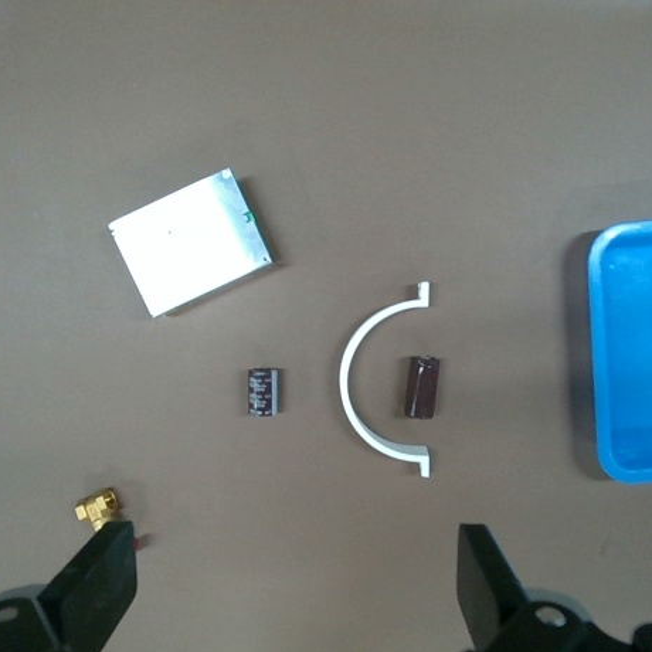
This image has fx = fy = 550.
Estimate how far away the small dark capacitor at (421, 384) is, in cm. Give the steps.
True span ≈ 6.2 cm
Opposite edges: (418, 417), (425, 356)
Span in the image = sqrt((425 - 418)^2 + (417 - 356)^2) = 61 px
Distance from the camera = focal length * true span / span in the image = 550 * 6.2 / 61 = 55.9 cm
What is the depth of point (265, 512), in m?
0.594
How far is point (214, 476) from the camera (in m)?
0.590
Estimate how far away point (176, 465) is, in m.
0.589
